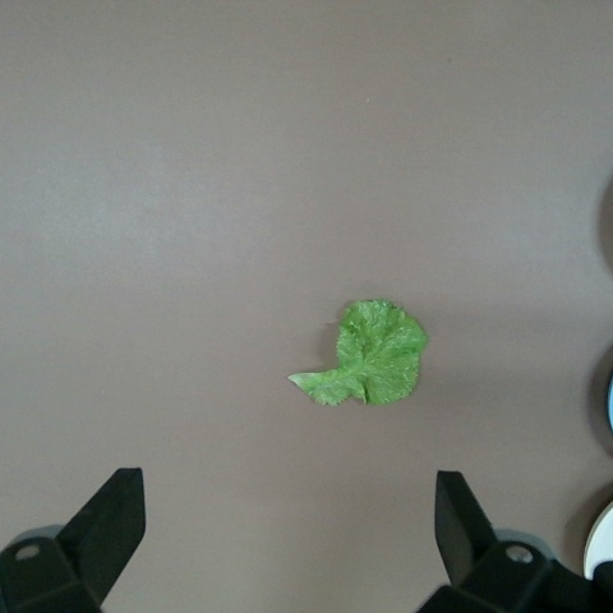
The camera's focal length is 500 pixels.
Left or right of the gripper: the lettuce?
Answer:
For the lettuce, it's right.
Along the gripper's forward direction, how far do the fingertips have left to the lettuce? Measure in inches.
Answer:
17.2 in or so.
